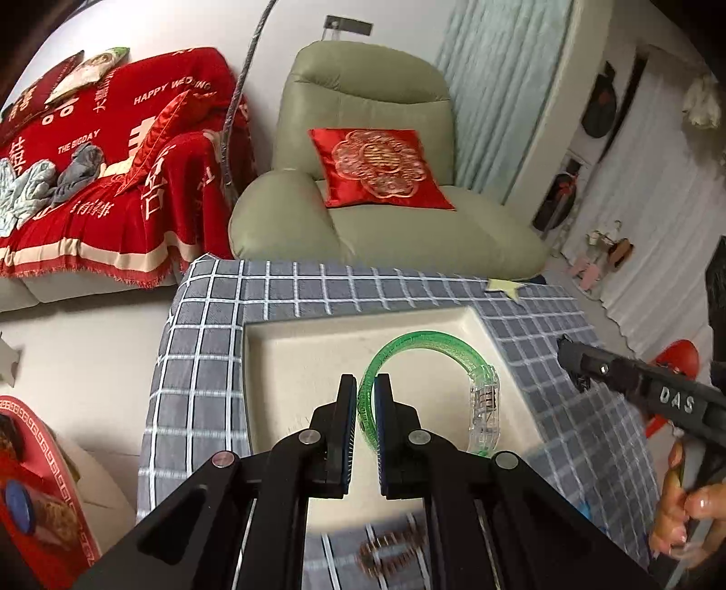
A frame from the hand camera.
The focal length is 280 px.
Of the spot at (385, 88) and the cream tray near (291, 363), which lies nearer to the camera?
cream tray near (291, 363)
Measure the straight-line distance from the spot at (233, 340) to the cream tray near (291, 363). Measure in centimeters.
7.2
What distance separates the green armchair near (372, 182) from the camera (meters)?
0.768
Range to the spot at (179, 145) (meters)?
0.510
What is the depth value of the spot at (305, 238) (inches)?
22.4
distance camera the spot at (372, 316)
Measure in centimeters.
32.1
